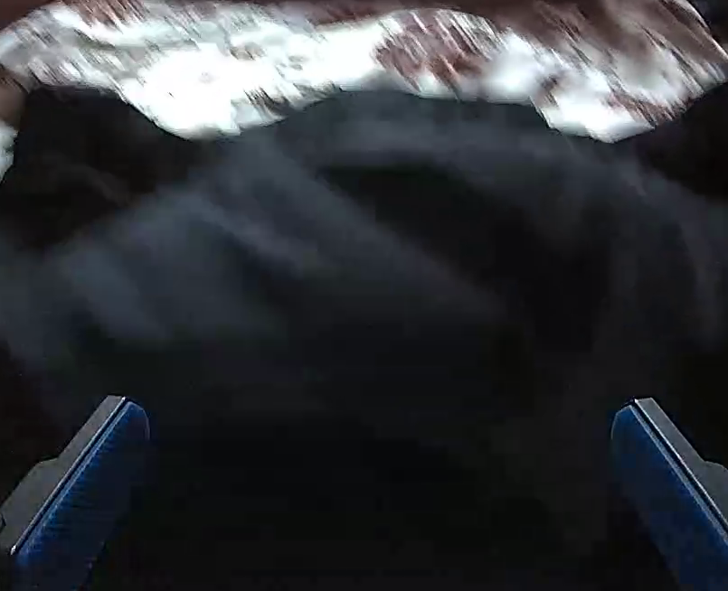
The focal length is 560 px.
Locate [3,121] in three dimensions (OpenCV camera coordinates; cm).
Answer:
(-49.3, -22.2, 61.0)

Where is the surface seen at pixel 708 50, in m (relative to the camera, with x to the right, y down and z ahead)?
(0.835, -0.574, 1.056)

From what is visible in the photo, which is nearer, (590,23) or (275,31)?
(275,31)

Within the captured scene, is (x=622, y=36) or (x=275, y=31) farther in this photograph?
(x=622, y=36)

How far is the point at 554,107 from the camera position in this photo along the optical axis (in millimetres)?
553

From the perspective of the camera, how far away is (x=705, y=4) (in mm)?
1151

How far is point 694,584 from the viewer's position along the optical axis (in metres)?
0.073

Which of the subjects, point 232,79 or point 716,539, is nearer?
point 716,539

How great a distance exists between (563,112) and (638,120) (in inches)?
3.30

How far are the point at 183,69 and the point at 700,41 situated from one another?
1.187 metres

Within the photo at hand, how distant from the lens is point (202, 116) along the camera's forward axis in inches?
20.02

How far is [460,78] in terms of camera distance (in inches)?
23.08

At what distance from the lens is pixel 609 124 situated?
1.701 feet

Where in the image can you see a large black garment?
[390, 267]

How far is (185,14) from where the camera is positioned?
833mm

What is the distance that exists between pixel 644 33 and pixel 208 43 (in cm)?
89.0

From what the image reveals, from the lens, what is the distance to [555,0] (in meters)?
1.258

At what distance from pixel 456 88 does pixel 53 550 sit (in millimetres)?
592
